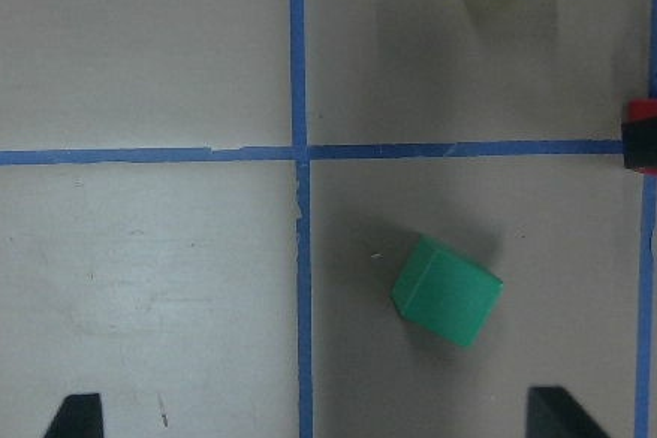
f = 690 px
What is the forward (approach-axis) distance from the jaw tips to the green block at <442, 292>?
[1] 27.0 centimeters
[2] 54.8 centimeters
[1] 27.0 centimeters
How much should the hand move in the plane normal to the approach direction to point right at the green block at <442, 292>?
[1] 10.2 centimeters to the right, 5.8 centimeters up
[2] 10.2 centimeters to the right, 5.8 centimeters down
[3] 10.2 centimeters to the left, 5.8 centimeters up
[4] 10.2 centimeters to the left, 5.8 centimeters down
[2] 10.2 centimeters to the right, 5.8 centimeters down
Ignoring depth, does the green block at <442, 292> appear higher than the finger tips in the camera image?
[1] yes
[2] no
[1] yes
